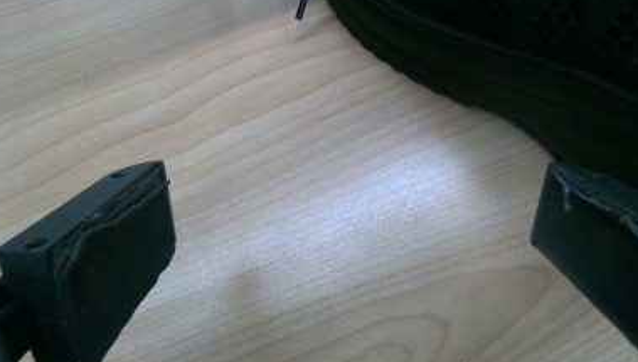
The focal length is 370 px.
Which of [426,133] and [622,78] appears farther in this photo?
[426,133]

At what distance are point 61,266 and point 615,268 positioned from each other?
0.310 feet

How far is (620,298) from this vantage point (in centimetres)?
6.4

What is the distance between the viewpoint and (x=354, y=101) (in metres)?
0.150

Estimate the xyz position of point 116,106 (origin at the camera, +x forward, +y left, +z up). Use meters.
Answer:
(0.159, 0.087, 0.032)

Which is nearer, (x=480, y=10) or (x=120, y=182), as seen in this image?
(x=120, y=182)

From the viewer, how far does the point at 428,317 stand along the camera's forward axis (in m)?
0.113

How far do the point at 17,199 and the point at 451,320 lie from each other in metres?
0.165

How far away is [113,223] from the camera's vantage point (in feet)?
0.223

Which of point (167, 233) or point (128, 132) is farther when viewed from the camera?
point (128, 132)

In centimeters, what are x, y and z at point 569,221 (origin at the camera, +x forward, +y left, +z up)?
(7.4, -5.2, -0.8)

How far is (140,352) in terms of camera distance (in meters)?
0.116

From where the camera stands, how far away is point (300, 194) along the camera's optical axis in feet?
0.441

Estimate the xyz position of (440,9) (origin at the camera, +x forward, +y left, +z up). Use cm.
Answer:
(12.3, -4.1, 5.9)

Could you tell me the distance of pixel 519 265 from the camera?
4.61 inches

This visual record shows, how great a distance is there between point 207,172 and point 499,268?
10.9 centimetres

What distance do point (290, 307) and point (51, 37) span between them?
17.6cm

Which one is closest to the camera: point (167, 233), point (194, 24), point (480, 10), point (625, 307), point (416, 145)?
point (625, 307)

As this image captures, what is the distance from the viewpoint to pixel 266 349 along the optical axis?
0.372 feet

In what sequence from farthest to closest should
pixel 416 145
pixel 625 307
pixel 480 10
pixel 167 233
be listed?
1. pixel 416 145
2. pixel 480 10
3. pixel 167 233
4. pixel 625 307

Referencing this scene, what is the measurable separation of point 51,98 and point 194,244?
10.1cm

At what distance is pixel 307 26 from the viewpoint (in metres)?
0.171
